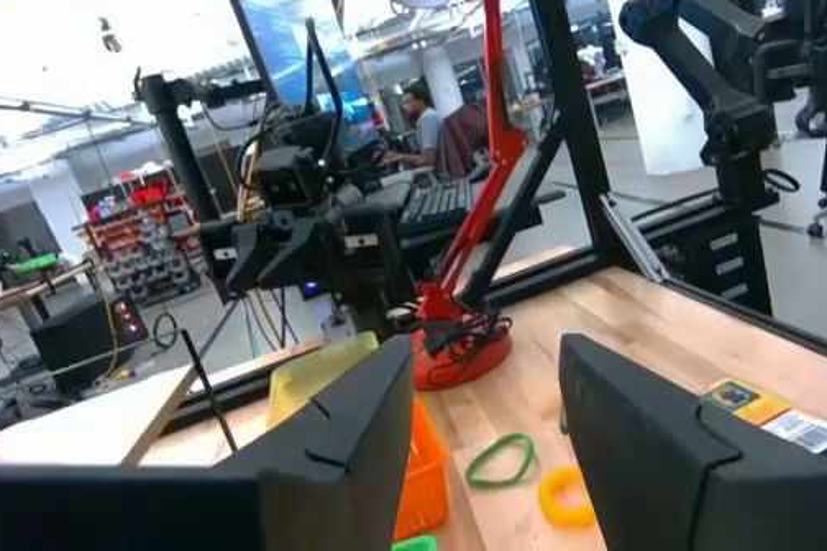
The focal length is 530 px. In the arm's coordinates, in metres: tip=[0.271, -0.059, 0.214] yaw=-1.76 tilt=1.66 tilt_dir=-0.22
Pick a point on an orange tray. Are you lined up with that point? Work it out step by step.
Orange tray: at (424, 499)
Going straight down, the gripper lands: below the image
Error right in the image ≈ -0.090 m
Error up in the image ≈ 0.225 m
Image right, in the arm's axes = (cos(yaw), sin(yaw)) = (cos(-1.76), sin(-1.76)) = (-0.188, -0.982)
Image up, in the arm's axes = (-sin(yaw), cos(yaw)) = (0.982, -0.188)
Move = error right × image right + error up × image up = -0.090 × (-0.188, -0.982) + 0.225 × (0.982, -0.188) = (0.238, 0.046) m
Target = tip + move = (0.271, -0.059) + (0.238, 0.046) = (0.509, -0.013) m
Distance to move = √(0.238² + 0.046²) = 0.242 m
Lined up (within 0.02 m)? 0.242 ≥ 0.02, so no
